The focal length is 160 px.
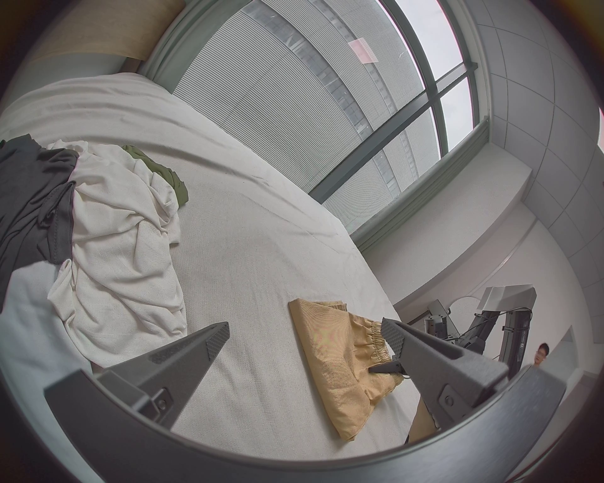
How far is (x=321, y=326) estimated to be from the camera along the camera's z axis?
0.282 m

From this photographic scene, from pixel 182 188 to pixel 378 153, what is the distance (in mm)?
1515

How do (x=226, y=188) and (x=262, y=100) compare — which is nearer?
(x=226, y=188)

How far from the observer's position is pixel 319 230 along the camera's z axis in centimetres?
77.9

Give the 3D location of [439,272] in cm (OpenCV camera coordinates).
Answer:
(153.7, 33.7, 145.6)

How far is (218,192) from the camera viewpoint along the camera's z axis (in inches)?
13.96

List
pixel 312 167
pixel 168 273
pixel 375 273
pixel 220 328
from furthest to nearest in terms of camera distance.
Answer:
pixel 375 273 → pixel 312 167 → pixel 168 273 → pixel 220 328

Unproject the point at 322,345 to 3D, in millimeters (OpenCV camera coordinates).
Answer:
(35, 174, 243)

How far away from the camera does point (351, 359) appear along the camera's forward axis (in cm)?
26.9

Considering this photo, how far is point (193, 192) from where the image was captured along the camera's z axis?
28.8 centimetres

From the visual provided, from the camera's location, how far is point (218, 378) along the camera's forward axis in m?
0.135

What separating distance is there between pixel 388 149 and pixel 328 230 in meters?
1.051

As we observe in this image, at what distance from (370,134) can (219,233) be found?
1.539 metres

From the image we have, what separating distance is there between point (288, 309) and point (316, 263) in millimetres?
236

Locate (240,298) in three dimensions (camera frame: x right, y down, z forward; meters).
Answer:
(-0.094, 0.086, 0.233)

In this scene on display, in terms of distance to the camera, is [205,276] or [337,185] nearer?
[205,276]

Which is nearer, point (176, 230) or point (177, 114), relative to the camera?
point (176, 230)

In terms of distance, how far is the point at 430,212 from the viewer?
1.681m

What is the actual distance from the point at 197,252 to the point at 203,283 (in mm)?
52

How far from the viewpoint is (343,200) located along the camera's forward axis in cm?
152.0

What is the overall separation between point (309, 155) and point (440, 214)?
1.712m

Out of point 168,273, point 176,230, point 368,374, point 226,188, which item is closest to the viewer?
point 168,273

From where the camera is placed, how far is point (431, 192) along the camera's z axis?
5.325 ft
